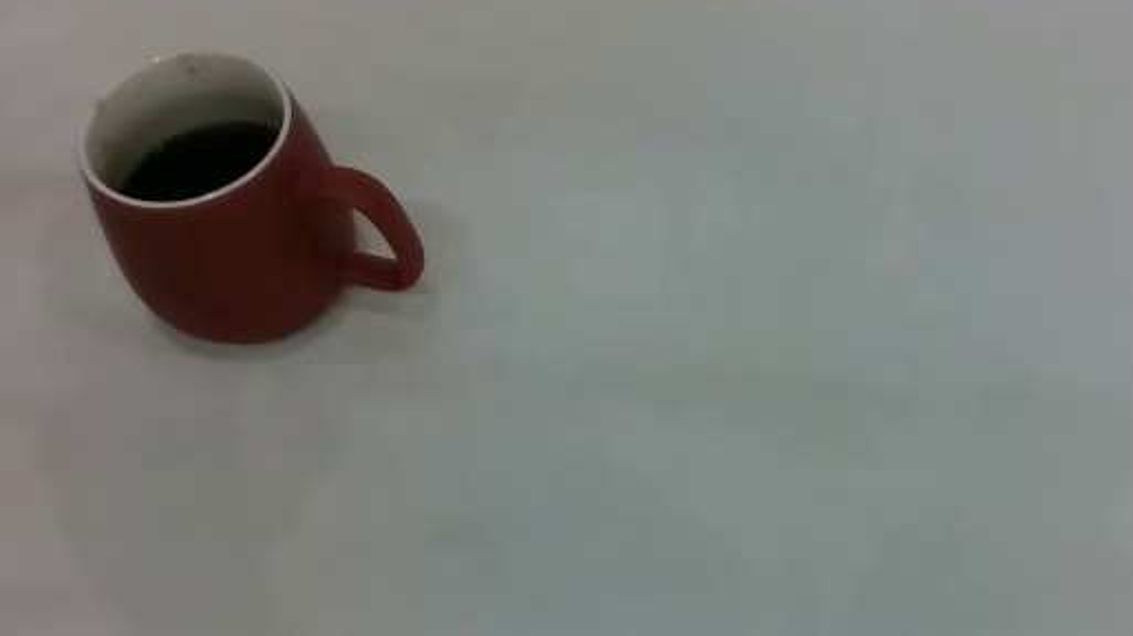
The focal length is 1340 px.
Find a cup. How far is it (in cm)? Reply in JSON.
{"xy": [224, 237], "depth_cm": 51.5}
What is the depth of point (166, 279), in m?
0.54
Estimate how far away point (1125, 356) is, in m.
0.58
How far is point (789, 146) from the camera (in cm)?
63.4
